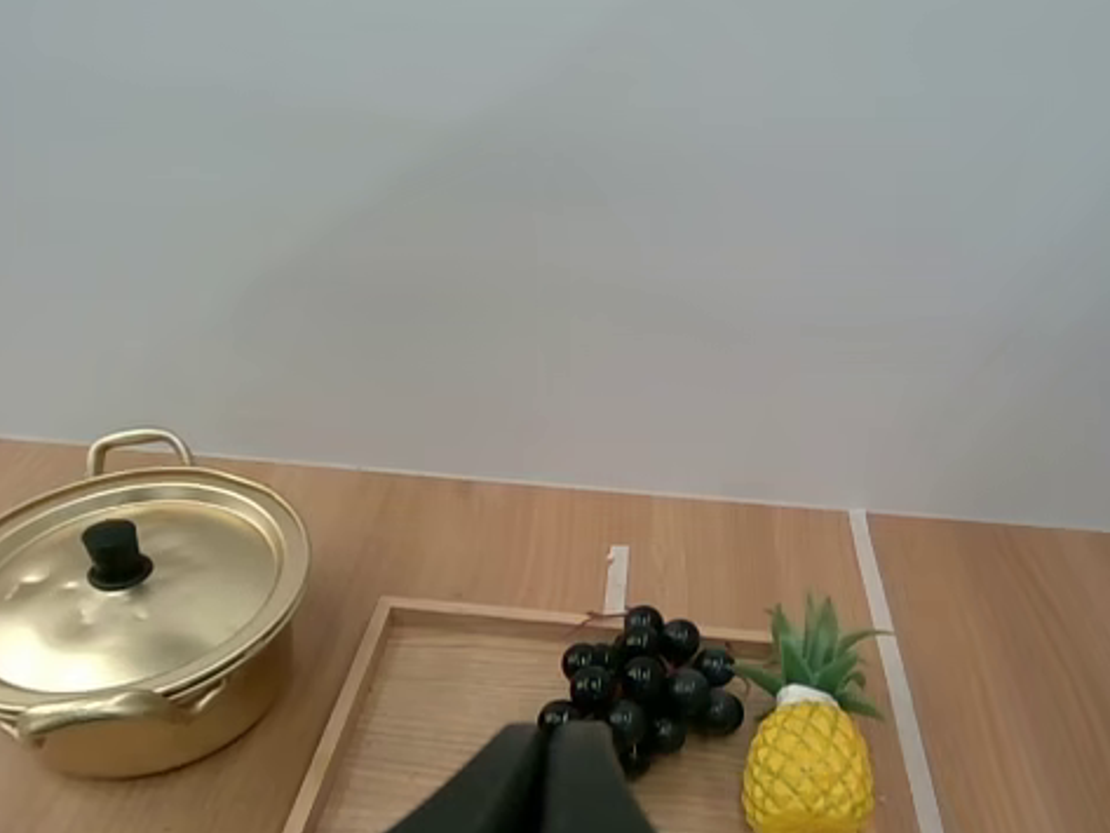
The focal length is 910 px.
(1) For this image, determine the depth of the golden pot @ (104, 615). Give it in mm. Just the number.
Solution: 407
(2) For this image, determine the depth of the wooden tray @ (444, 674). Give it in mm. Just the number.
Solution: 484
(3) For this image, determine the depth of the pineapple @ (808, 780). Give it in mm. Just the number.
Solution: 383
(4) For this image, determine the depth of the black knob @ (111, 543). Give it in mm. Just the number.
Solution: 410
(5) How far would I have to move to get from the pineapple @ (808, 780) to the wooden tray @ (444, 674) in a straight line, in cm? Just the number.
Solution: 21
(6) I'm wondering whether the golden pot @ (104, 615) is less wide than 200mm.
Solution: yes
